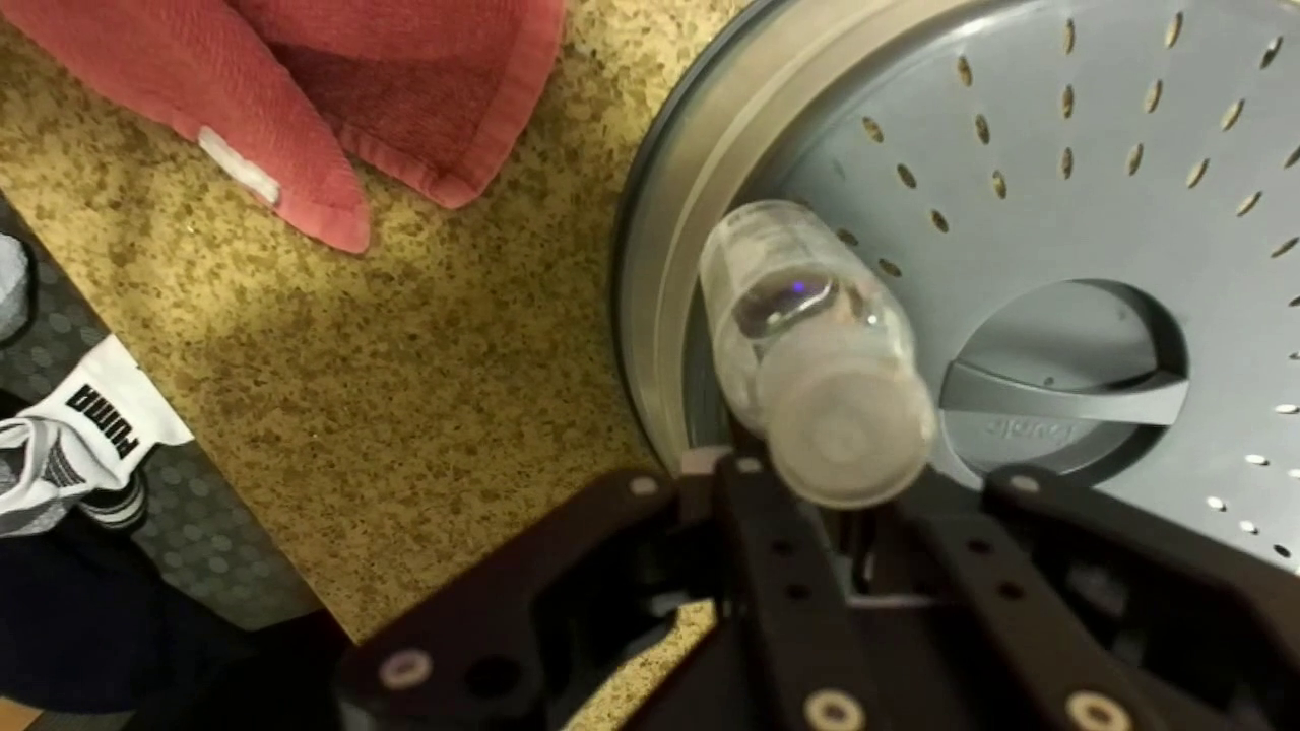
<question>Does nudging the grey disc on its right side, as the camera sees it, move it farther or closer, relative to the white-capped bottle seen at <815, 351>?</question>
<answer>Closer.</answer>
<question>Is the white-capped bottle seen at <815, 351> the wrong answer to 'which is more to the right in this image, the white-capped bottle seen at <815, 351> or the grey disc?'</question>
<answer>Yes.</answer>
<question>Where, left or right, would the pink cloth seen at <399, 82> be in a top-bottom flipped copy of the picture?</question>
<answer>Left.</answer>
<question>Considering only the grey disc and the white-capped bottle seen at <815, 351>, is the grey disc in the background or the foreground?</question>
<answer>The background.</answer>
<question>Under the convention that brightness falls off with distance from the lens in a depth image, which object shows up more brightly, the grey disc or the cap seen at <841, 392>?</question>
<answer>The cap.</answer>
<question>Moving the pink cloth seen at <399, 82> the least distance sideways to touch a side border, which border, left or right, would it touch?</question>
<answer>Left.</answer>
